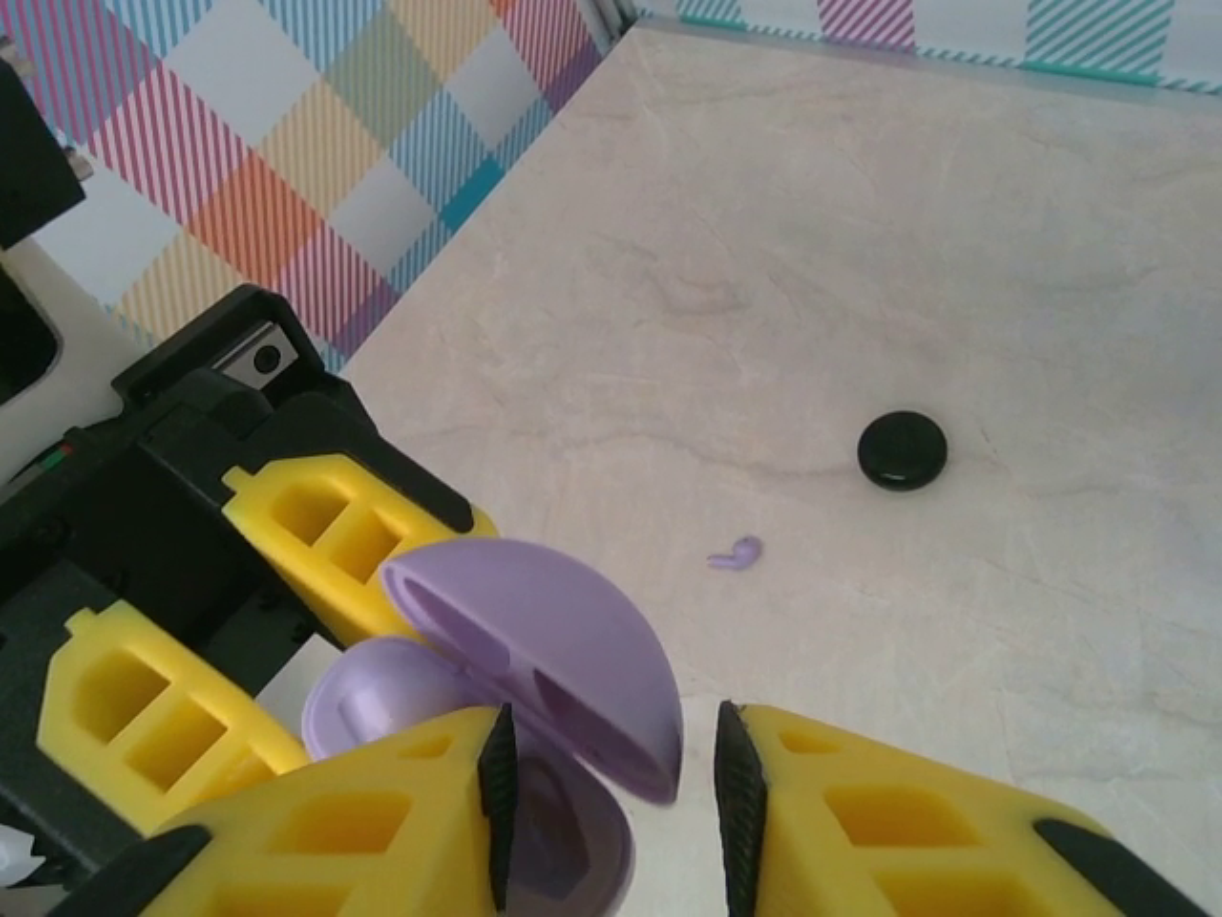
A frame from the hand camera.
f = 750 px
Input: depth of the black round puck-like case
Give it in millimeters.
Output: About 430 mm
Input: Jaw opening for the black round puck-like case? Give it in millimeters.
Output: About 49 mm
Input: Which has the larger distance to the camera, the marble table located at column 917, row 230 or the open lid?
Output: The marble table
